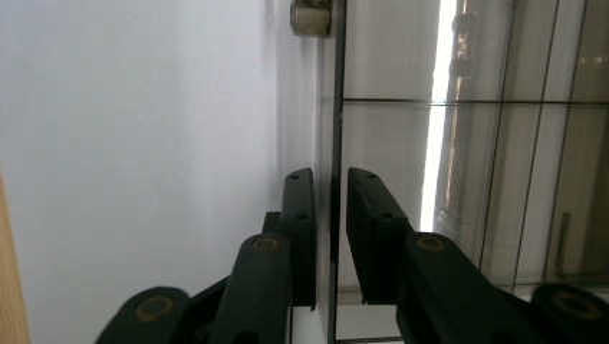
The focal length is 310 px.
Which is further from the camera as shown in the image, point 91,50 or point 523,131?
point 523,131

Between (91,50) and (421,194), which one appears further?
(421,194)

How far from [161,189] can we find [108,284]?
1.66 inches

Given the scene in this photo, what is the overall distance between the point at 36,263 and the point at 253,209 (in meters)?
0.078

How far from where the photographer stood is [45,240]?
0.108 m

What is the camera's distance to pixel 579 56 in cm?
11.4

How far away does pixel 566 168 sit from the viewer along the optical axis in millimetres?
124

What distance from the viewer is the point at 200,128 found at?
0.350 ft

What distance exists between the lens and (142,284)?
0.116 m

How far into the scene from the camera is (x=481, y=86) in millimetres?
115

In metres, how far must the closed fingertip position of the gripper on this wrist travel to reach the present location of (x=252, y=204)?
0.028

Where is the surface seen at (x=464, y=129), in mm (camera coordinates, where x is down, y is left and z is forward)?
(-16, -61, 118)

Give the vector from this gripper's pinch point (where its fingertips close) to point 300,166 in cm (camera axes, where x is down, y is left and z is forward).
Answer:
(-0.8, 1.0, 0.1)

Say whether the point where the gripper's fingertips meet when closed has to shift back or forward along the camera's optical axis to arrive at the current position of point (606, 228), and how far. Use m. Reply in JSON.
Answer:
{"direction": "forward", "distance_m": 0.020}

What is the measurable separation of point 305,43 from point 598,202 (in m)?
0.136

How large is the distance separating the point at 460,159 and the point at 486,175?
0.013m

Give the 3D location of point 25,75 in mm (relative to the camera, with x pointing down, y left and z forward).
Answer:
(-30, 87, 97)

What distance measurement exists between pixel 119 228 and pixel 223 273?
0.040 m

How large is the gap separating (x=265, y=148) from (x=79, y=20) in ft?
0.227

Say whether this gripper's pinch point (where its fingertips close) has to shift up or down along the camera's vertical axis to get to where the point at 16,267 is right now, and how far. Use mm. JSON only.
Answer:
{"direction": "down", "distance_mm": 27}

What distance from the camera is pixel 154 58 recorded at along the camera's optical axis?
100mm

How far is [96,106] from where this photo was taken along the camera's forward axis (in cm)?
10.1

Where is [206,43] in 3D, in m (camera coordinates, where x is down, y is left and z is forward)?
(-0.042, 0.032, 0.101)

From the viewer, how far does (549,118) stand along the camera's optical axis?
0.120 metres
